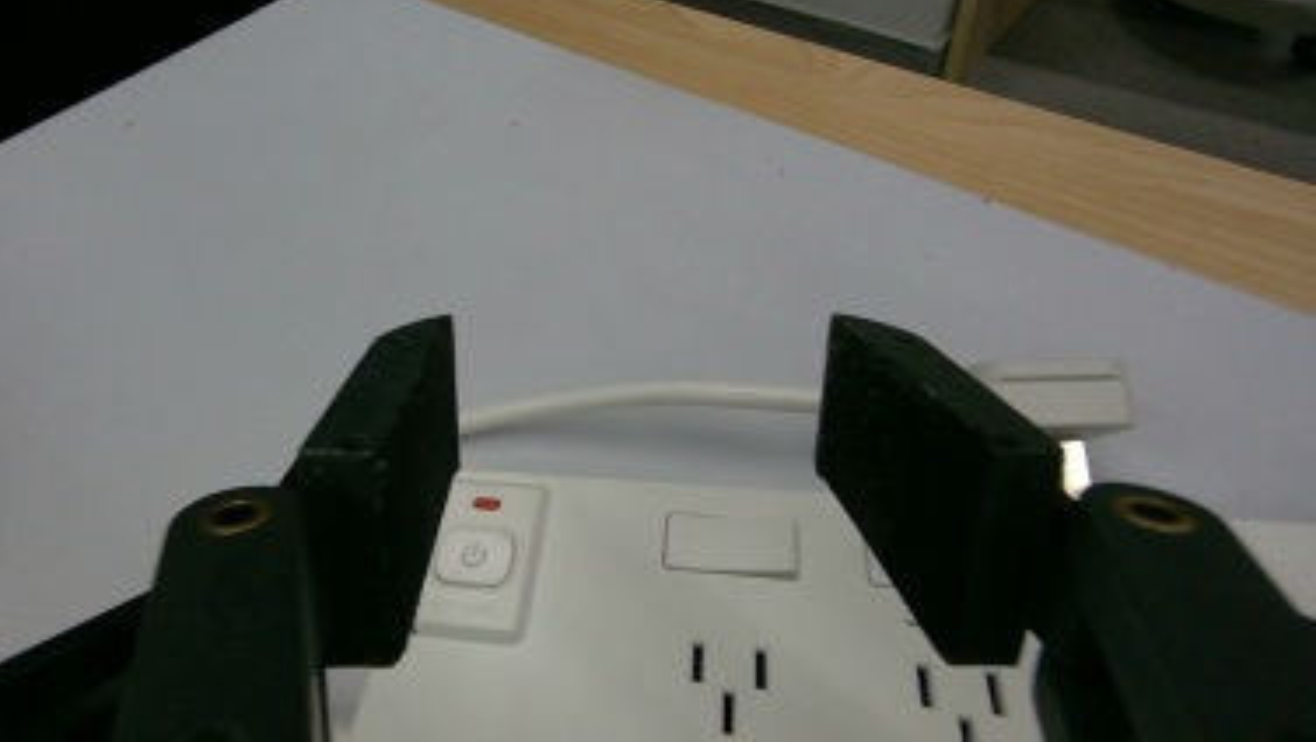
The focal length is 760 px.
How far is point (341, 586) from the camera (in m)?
0.071
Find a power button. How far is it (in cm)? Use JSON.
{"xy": [474, 561], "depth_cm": 17.6}
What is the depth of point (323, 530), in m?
0.070
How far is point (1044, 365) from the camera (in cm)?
17.9
